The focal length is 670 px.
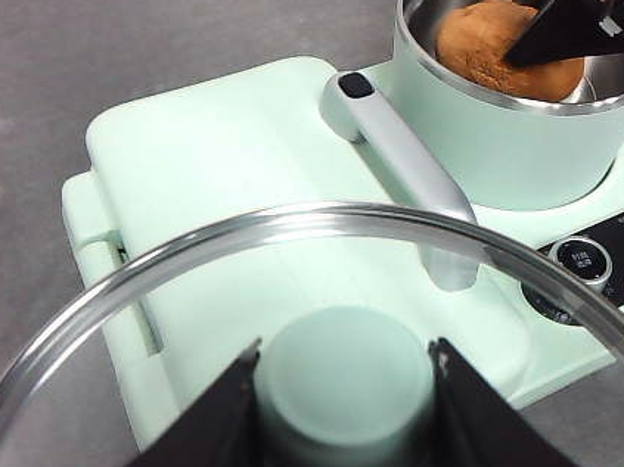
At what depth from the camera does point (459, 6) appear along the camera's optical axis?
1.382 ft

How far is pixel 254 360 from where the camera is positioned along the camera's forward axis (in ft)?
0.370

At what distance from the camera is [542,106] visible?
338 millimetres

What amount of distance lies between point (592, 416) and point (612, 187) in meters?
0.140

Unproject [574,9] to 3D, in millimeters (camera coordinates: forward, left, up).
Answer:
(355, -143, 122)

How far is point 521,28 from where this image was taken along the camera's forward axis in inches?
15.57

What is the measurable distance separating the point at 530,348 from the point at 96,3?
0.509 metres

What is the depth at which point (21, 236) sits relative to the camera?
1.510 ft

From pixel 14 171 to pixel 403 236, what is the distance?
1.297 feet

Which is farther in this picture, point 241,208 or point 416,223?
point 241,208

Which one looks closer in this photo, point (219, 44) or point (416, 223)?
point (416, 223)

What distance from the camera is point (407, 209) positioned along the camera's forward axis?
0.186 m

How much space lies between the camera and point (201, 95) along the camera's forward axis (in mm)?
422

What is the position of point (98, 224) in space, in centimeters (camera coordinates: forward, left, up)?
(36.9, 11.5, 0.5)

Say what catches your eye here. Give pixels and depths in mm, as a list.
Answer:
- lid (350, 293): 330 mm

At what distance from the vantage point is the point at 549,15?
36.3 cm

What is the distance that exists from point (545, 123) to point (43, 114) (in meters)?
0.384

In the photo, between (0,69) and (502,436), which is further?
(0,69)
